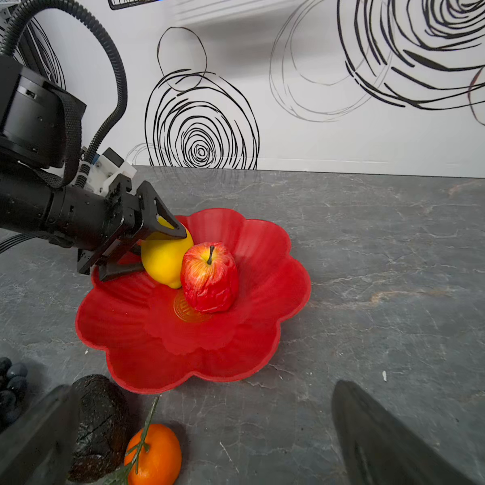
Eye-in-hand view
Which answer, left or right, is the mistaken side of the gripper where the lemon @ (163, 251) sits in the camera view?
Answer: Right
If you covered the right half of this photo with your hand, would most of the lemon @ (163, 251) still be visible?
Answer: Yes
